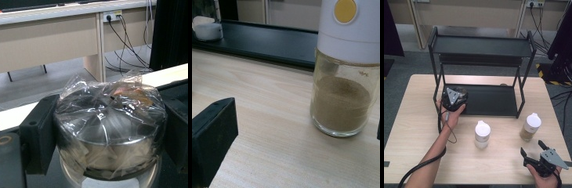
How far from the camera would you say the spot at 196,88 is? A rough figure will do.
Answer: about 240 mm
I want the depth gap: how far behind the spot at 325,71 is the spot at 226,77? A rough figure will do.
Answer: about 133 mm
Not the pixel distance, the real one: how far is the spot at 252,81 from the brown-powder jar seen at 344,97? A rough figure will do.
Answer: about 156 mm
